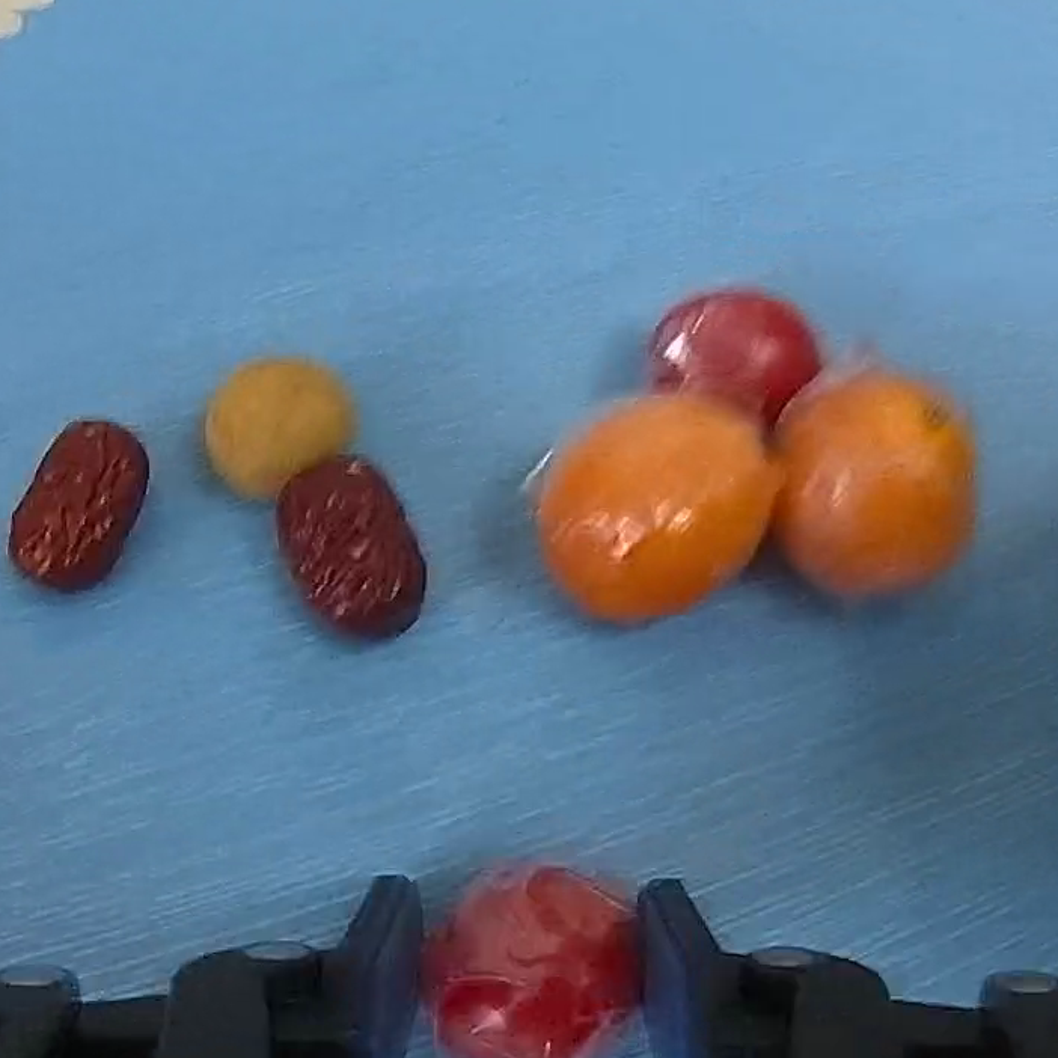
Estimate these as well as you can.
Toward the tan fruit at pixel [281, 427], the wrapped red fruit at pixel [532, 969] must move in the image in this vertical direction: up.
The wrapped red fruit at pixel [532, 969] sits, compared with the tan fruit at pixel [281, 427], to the right in the photo.
